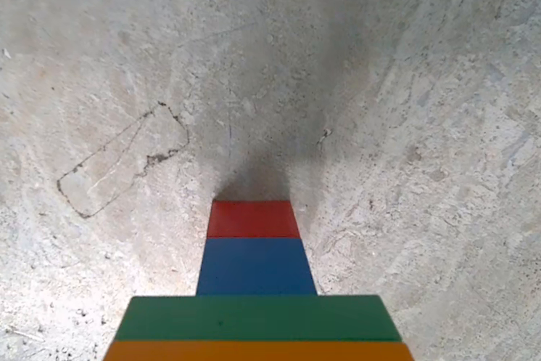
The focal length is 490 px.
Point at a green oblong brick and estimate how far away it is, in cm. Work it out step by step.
Location: (162, 318)
Edges: (122, 318), (390, 318)
Size in pixels = 390 - 122 = 268 px
Real size ≈ 5.9 cm
Depth = focal length × real size / size in pixels = 490 × 5.9 / 268 = 10.8 cm
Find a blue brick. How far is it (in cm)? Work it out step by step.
Location: (249, 266)
Edges: (201, 266), (309, 266)
Size in pixels = 309 - 201 = 108 px
Real size ≈ 3.2 cm
Depth = focal length × real size / size in pixels = 490 × 3.2 / 108 = 14.5 cm
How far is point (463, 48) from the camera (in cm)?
18.8
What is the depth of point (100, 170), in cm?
19.3
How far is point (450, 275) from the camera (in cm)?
21.1
